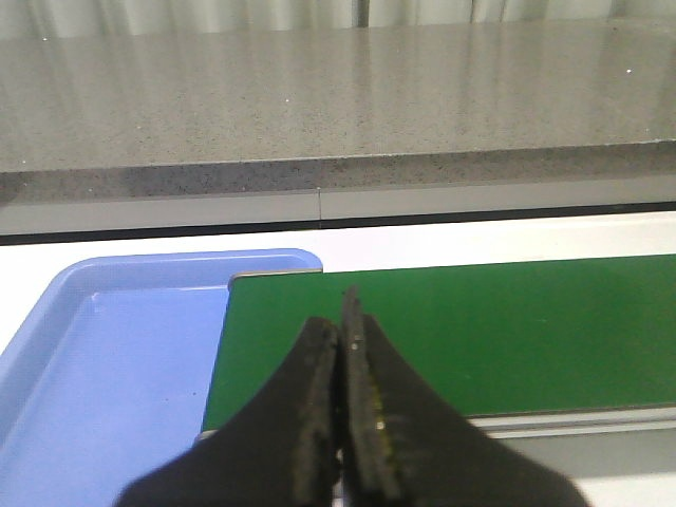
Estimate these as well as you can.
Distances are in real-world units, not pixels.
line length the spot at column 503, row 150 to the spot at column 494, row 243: 10.4 centimetres.
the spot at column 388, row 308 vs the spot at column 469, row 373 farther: The spot at column 388, row 308.
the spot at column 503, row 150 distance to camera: 57.4 centimetres.
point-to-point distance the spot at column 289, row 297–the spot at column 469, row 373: 15.0 centimetres.
